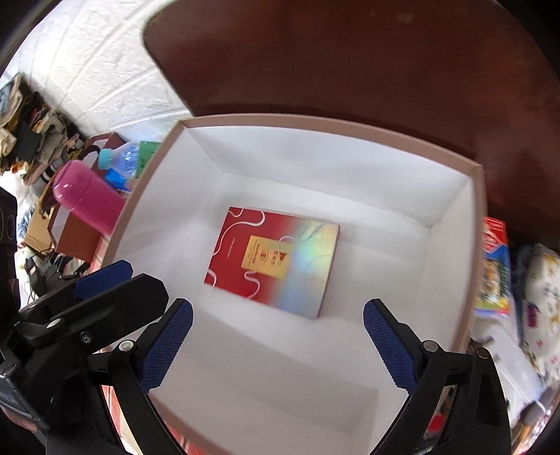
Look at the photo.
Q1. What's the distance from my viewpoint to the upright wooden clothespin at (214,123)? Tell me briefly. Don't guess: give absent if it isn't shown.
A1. absent

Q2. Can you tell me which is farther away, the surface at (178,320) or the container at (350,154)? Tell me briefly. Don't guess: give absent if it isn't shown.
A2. The farther one is the container at (350,154).

